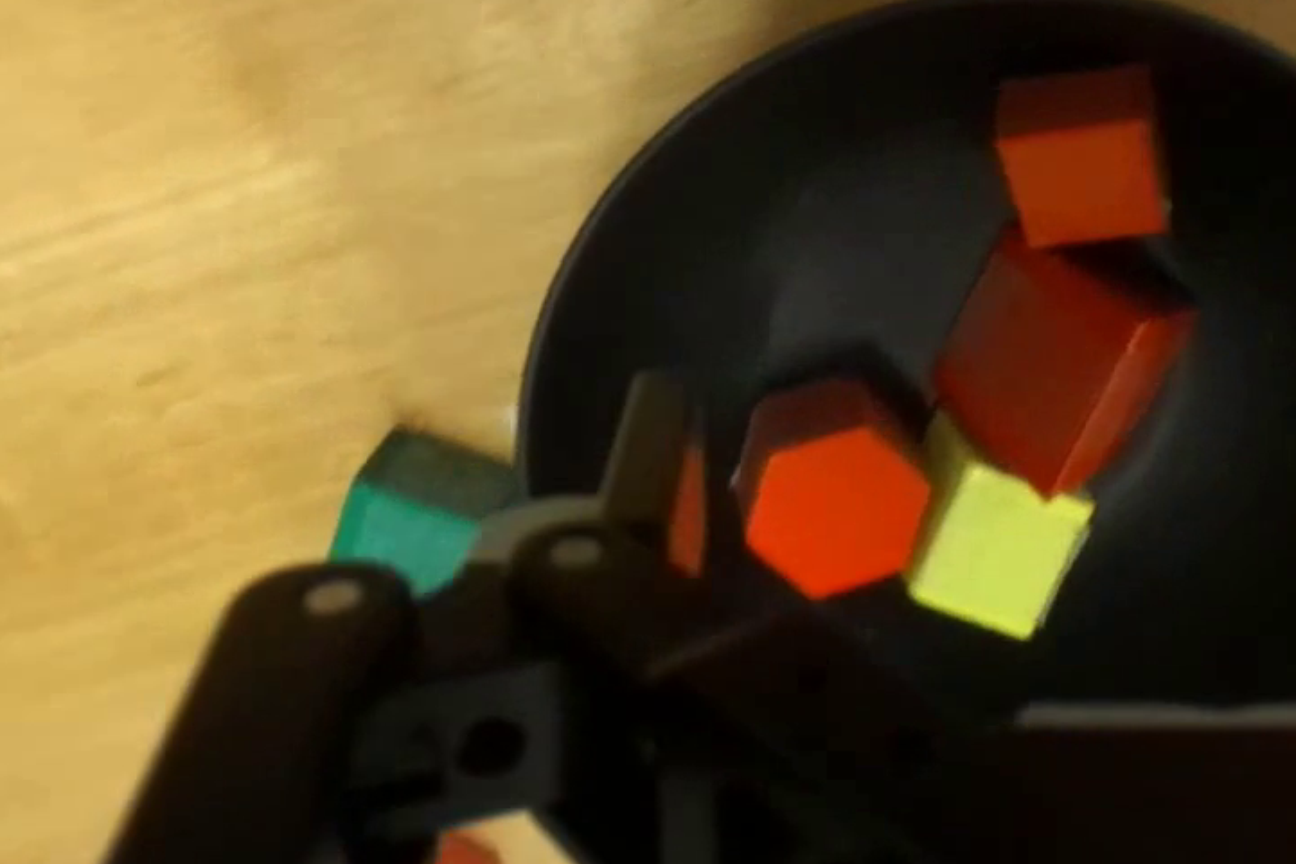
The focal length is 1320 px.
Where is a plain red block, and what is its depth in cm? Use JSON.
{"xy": [1088, 187], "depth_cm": 25.3}
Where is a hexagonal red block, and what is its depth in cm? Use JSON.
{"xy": [836, 514], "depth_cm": 26.9}
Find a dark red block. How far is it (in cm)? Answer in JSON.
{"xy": [1027, 360], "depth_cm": 27.0}
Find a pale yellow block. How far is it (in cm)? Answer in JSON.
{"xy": [1003, 550], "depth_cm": 27.3}
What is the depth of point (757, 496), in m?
0.268
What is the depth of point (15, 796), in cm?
33.9
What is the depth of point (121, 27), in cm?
27.5
